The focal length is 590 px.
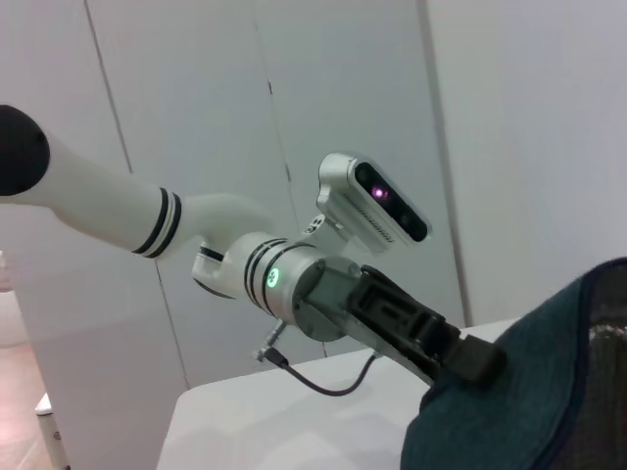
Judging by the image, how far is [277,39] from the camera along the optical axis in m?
1.32

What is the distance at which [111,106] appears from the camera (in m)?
1.34

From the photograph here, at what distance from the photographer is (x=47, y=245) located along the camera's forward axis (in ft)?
4.59

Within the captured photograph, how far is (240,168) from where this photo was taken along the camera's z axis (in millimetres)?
1380

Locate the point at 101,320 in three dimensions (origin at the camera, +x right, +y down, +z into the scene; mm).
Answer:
(-527, 202, 1440)

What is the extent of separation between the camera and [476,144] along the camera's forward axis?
1149 millimetres

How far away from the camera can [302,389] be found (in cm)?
68.2

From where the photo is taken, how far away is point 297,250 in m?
0.41

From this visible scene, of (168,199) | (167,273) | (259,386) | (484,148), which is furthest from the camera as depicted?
(167,273)

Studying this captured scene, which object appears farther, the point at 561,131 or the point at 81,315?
the point at 81,315

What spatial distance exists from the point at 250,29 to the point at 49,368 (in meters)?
0.94

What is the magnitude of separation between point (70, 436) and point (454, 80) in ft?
4.09

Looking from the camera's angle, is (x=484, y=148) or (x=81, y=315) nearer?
(x=484, y=148)

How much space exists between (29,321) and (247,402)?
0.98 meters

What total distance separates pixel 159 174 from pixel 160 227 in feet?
3.20

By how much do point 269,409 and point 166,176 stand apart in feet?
2.81

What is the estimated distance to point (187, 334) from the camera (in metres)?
1.46

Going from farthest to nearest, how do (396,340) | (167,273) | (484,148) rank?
(167,273)
(484,148)
(396,340)

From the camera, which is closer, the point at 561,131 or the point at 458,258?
the point at 561,131

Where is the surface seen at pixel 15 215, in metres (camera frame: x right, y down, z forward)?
(-0.704, -0.049, 1.384)

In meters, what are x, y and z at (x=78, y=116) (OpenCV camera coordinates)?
(-0.541, -0.272, 1.342)

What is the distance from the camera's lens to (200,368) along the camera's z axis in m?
1.48

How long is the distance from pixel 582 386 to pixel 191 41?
1.26 m
